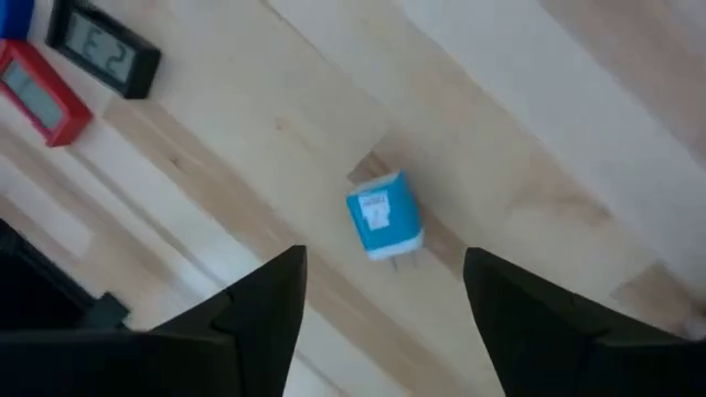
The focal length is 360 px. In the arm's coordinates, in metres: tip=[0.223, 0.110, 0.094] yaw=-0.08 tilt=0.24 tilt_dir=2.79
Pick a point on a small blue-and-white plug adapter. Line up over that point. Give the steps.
Small blue-and-white plug adapter: pixel (383, 215)
Going straight down, the gripper lands at: (412, 189)
Error right in the image ≈ -0.013 m
Error up in the image ≈ -0.012 m
Image right, in the arm's axes = (cos(yaw), sin(yaw)) = (cos(-0.08), sin(-0.08)) = (0.997, -0.080)
Image up, in the arm's axes = (-sin(yaw), cos(yaw)) = (0.080, 0.997)
Move = error right × image right + error up × image up = -0.013 × (0.997, -0.080) + (-0.012) × (0.080, 0.997) = (-0.014, -0.011) m
New position = tip + move = (0.223, 0.110) + (-0.014, -0.011) = (0.209, 0.099) m
Distance to move = √((-0.014)² + (-0.011)²) = 0.018 m
Lined up to begin with (within 0.02 m)? 0.018 < 0.02, so yes
